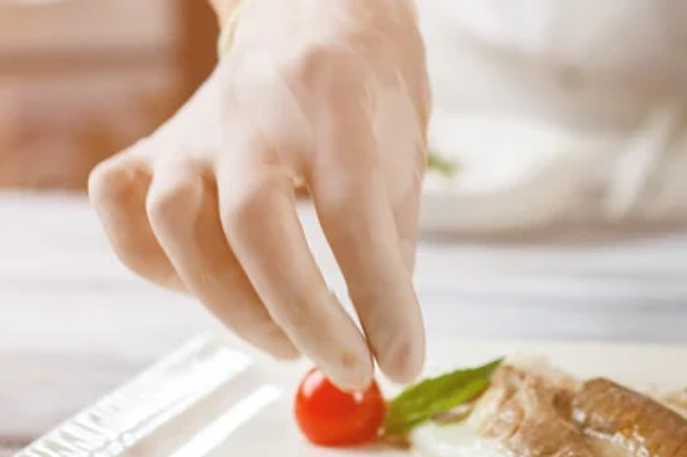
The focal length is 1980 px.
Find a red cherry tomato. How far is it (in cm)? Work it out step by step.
Location: (337, 412)
Edge pixels: (295, 401), (382, 423)
Apparent span = sqrt((382 - 295)^2 + (423 - 401)^2) = 90 px
True span: about 2.8 cm
Distance = focal length * true span / apparent span = 1980 * 2.8 / 90 = 61.6 cm
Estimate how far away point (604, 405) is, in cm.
59.5
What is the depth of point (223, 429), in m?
0.63
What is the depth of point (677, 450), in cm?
56.4
